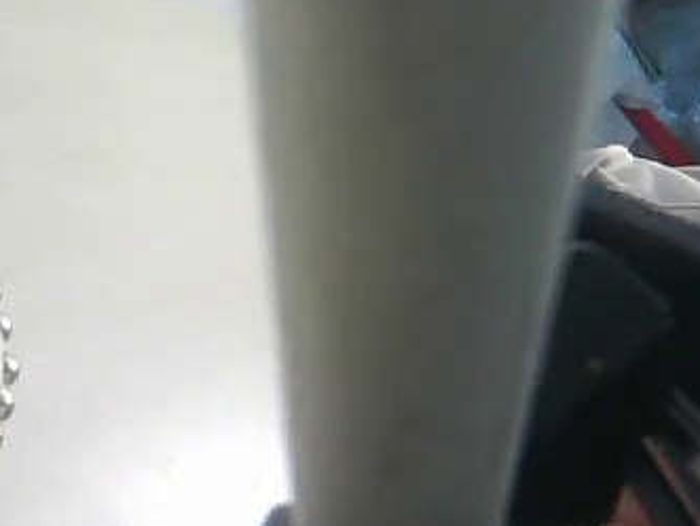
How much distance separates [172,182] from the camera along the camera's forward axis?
2.050 ft

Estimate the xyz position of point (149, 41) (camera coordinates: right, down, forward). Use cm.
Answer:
(-13.6, -15.0, 71.8)

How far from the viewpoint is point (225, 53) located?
811 millimetres

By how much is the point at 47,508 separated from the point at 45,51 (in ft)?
1.000

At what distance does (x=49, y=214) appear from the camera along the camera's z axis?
1.678ft

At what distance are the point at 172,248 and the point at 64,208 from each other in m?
0.072

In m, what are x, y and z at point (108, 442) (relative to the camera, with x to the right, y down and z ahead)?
(-0.102, 0.076, 0.443)

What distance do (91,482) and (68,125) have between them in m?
0.228

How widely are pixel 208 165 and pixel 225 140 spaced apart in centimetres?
4.7

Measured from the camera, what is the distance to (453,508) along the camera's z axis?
6.6cm

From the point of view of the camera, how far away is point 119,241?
1.782 feet

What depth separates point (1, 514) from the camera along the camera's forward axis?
37.9 centimetres

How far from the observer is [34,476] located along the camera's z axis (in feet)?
1.319

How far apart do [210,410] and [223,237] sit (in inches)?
5.86

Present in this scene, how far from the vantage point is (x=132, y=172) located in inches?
23.44

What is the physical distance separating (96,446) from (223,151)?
1.011ft

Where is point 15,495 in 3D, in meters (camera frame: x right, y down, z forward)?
(-0.124, 0.086, 0.389)

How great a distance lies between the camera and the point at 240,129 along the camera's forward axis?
2.448ft
